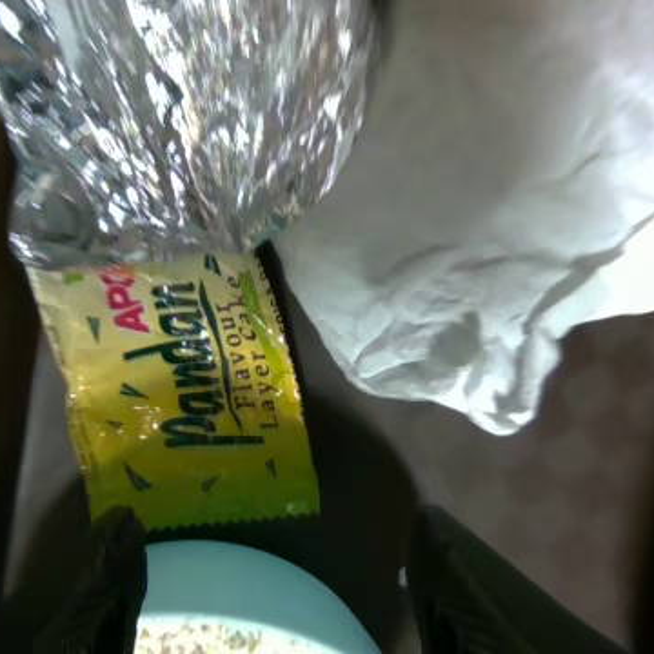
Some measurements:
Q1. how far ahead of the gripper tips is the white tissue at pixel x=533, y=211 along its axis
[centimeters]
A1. About 5.2 cm.

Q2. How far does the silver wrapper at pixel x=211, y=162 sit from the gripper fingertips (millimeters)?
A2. Around 63 mm, I'd say.

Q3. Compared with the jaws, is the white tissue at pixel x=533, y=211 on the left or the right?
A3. Hmm, right.

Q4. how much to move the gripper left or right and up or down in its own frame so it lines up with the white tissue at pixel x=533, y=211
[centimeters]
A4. To center the white tissue at pixel x=533, y=211 on the tool axis, the gripper moves 5.6 cm to the right and 3.9 cm up.

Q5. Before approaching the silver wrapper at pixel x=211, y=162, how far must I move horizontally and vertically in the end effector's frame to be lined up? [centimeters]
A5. Shift 0.9 cm to the left and 5.3 cm up.

